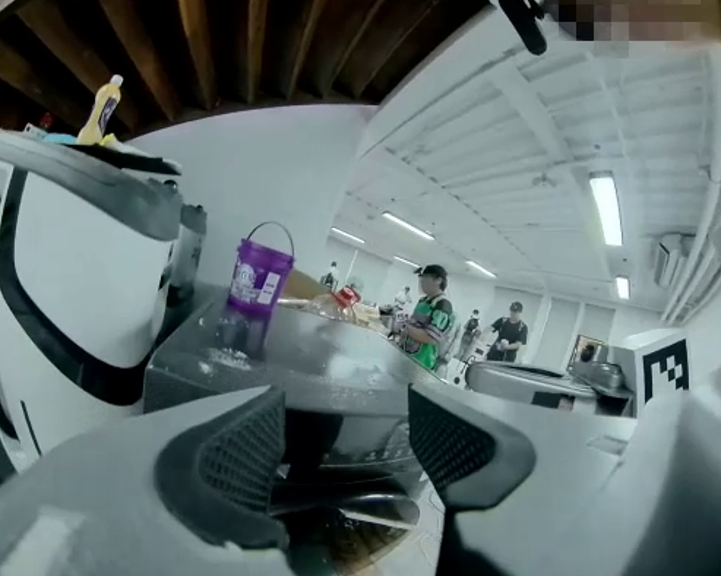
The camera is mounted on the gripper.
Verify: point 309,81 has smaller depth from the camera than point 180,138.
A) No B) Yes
A)
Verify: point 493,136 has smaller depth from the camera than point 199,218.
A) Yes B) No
B)
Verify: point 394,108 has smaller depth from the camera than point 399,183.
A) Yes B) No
A)
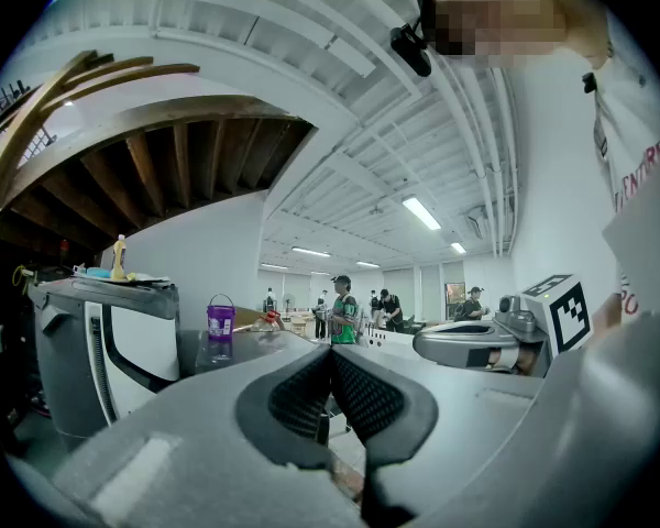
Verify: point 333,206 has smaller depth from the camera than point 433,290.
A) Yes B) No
A)
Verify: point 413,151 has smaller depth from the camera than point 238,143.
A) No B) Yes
A)
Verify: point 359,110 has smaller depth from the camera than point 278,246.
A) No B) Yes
B)
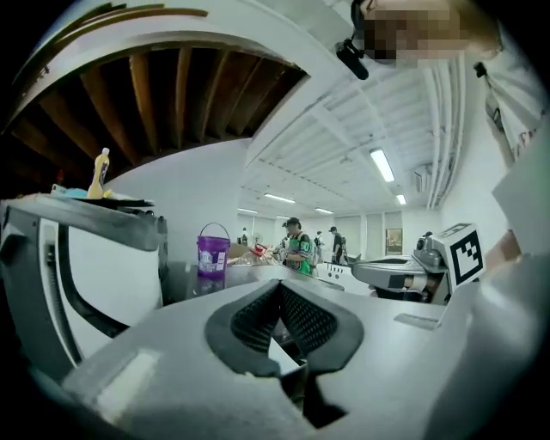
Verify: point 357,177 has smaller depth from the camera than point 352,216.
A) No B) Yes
B)
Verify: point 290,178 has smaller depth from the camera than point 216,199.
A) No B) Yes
A)
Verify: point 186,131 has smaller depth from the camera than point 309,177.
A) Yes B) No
A)
